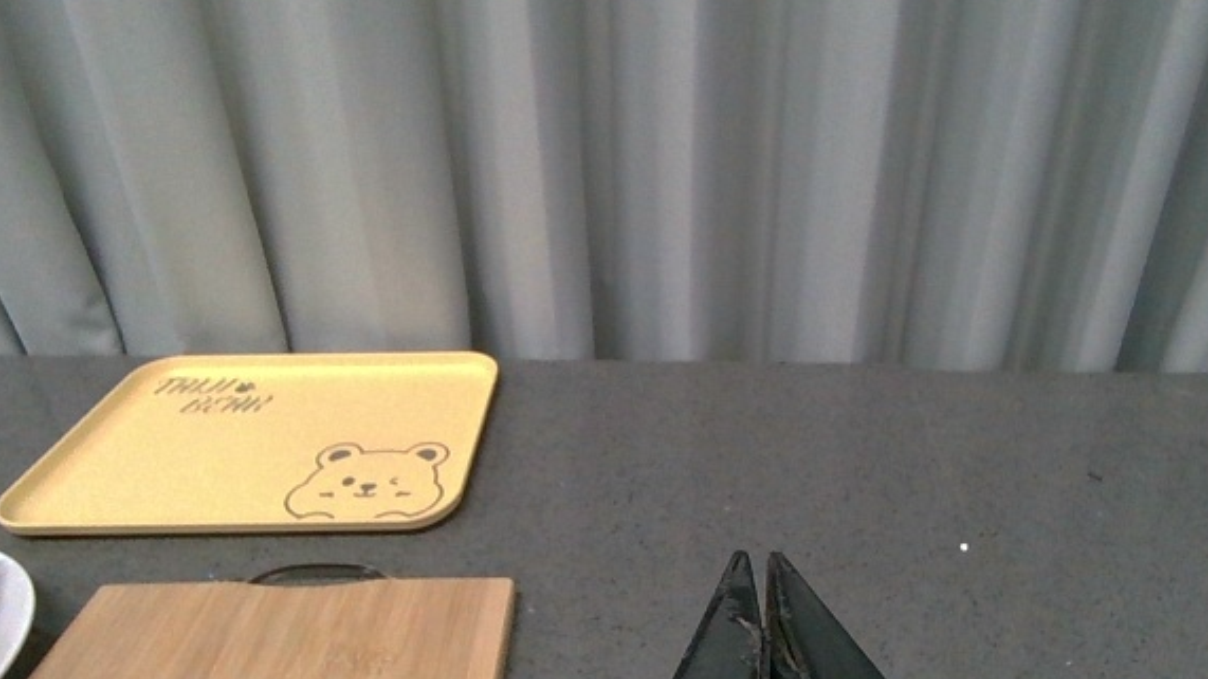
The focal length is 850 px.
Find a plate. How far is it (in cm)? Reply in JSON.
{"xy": [280, 443], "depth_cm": 62.9}
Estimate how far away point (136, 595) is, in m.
0.47
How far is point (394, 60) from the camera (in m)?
0.62
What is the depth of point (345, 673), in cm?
42.3
